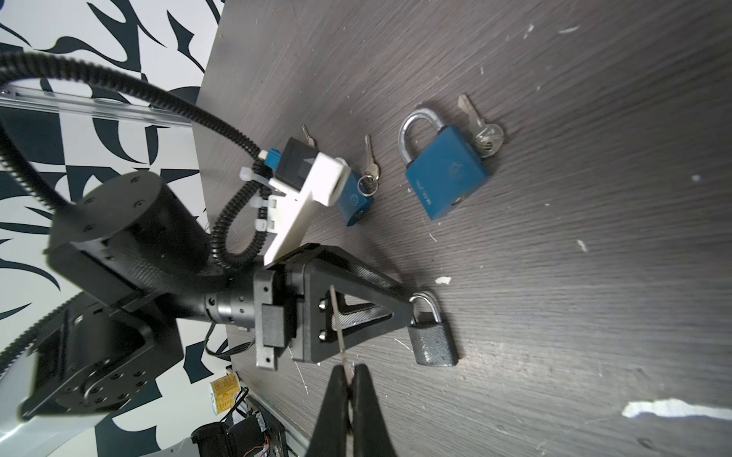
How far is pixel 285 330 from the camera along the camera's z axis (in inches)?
6.42

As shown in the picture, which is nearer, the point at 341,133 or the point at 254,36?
the point at 341,133

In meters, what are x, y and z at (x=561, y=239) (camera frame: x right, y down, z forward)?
(0.110, 0.004, 0.133)

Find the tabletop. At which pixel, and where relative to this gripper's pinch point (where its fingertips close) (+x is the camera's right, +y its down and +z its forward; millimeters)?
(594, 277), offset (121, -29, 30)

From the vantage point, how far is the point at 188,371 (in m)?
0.73

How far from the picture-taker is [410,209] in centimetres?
20.4

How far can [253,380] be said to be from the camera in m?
0.58

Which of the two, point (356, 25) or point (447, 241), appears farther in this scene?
point (356, 25)

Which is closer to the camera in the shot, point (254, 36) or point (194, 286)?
point (194, 286)

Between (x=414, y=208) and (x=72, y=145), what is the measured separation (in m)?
0.91

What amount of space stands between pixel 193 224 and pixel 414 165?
163 millimetres

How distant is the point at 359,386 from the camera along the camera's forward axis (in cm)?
7.8

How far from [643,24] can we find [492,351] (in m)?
0.17

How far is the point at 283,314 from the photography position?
15.9cm

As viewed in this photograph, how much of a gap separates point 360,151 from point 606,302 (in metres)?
0.19

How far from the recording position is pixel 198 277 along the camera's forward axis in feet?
0.61

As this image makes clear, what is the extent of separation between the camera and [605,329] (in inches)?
4.86

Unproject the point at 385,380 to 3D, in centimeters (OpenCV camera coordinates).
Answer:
(3.4, 13.5, 24.6)

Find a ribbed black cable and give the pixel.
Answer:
(206, 120)
